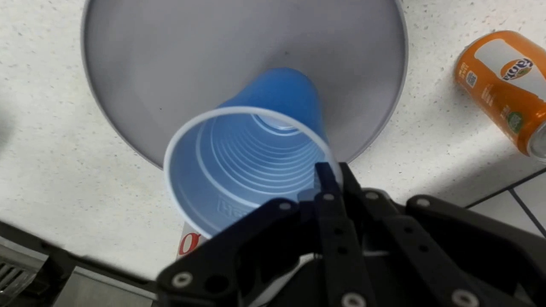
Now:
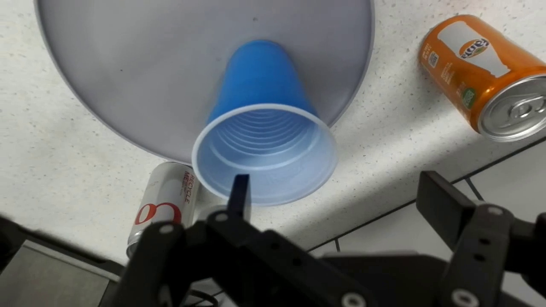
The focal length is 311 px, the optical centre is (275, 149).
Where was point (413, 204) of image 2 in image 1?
hidden
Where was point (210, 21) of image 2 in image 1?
[243, 58]
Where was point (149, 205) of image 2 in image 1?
[191, 235]
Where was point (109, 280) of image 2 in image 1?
[152, 301]
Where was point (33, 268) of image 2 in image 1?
[84, 293]
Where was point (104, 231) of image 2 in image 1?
[146, 254]
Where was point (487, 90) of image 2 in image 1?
[536, 115]
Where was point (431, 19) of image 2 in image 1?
[466, 38]
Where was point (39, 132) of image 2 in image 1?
[85, 169]
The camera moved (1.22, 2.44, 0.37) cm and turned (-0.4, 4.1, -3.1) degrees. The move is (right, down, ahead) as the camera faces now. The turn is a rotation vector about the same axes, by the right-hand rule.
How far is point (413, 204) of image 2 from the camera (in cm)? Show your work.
In image 1: hidden, so can't triangulate
Depth by eye: about 43.3 cm
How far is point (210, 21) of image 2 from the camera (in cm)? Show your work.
In image 1: (243, 58)
Lens distortion: small
With the camera's turn undone = (243, 58) rotated by (0.4, -4.1, 3.1) degrees = (225, 53)
Parallax in y = 53 - 21 = 32 px
Pixels from centre = 53 - 149 = -96 px
Depth = (focal length * move down - pixels from centre * move ahead) / parallax = (311 * 2.44 - (-96) * 0.37) / 32 = (758.84 - (-35.52)) / 32 = 794.36 / 32 = 24.8 cm
